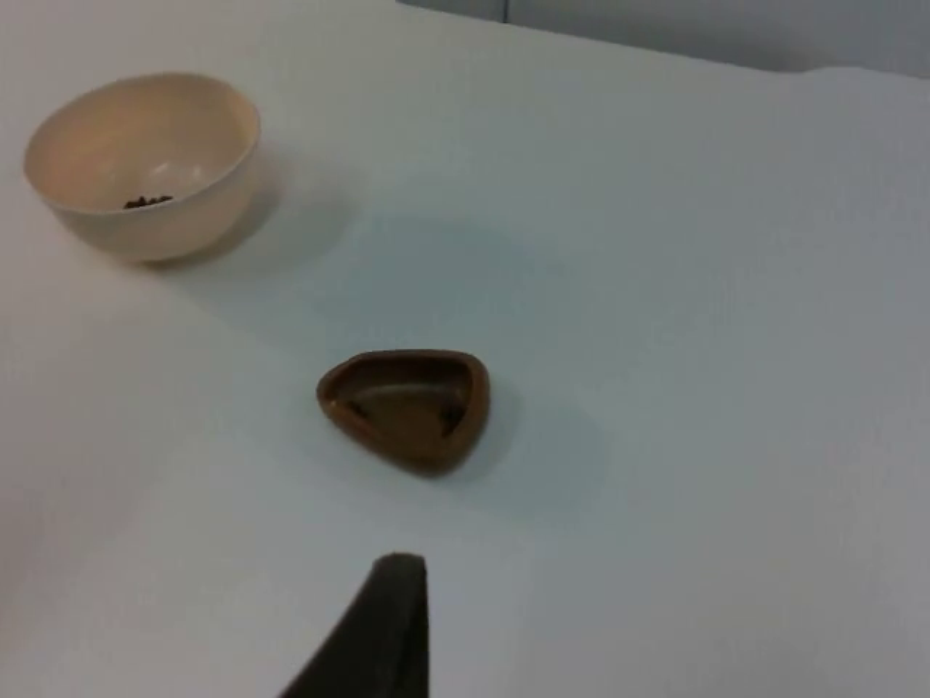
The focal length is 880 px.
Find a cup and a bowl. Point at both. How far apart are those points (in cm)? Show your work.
Cup: at (404, 409), depth ≈ 48.7 cm
Bowl: at (143, 163), depth ≈ 61.6 cm
Offset in the image plane ≈ 25.0 cm
Depth offset = 61.6 - 48.7 = 12.9 cm
Straight-line distance = √(offset in the image plane² + depth offset²) = √(25.0² + 12.9²) = 28.1 cm
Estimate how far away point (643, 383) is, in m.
0.497
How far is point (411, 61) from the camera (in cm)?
73.2
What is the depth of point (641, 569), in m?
0.421
